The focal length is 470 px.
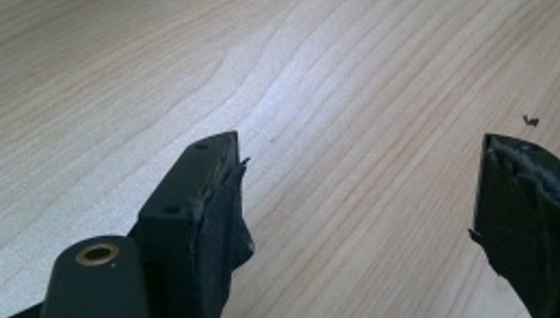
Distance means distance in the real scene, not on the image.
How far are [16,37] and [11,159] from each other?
0.043m

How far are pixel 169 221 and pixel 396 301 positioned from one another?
0.341ft

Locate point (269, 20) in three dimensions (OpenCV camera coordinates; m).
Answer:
(-0.004, -0.054, 0.184)

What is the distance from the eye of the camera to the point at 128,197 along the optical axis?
0.485 feet

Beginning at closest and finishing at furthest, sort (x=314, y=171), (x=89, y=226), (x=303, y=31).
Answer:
(x=89, y=226)
(x=314, y=171)
(x=303, y=31)

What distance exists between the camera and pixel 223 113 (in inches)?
6.50

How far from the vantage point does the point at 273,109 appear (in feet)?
0.558

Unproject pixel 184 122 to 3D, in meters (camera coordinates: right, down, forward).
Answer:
(-0.032, -0.012, 0.161)

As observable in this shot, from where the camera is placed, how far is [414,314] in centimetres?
15.3

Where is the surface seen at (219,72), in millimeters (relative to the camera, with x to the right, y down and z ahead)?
(-21, -31, 171)

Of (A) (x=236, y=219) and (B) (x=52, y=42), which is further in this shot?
(B) (x=52, y=42)

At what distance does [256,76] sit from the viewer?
17.4 cm

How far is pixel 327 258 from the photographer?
15.4cm

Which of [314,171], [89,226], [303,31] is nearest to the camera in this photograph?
[89,226]

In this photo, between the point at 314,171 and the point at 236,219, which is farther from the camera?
the point at 314,171

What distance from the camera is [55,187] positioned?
14.5cm

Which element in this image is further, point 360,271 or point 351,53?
point 351,53

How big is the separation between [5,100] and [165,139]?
0.161ft

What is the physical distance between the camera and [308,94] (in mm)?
175

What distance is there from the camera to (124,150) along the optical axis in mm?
153

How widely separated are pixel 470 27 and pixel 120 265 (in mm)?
191

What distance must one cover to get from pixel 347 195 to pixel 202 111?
0.058m

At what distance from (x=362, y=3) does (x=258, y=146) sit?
0.082 metres
